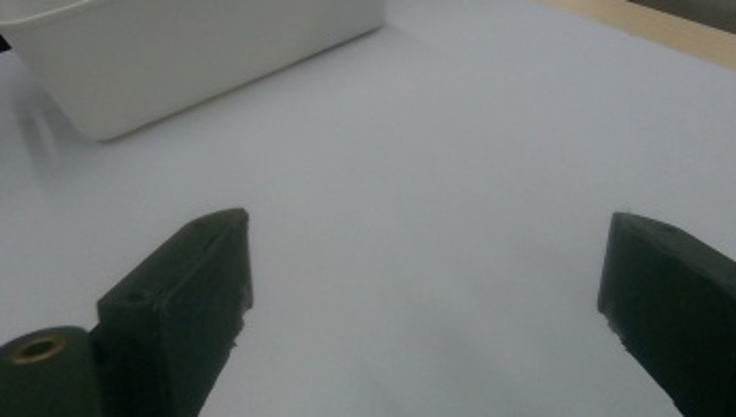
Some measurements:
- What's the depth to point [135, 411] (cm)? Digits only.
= 6.8
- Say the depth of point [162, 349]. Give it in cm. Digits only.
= 6.5
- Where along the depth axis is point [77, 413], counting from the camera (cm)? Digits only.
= 5.1
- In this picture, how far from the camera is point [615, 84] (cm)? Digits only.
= 31.5
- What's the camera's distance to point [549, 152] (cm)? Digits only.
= 27.8
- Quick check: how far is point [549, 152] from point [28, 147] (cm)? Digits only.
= 36.2
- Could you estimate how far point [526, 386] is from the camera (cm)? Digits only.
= 18.9
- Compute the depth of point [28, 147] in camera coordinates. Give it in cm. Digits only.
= 33.9
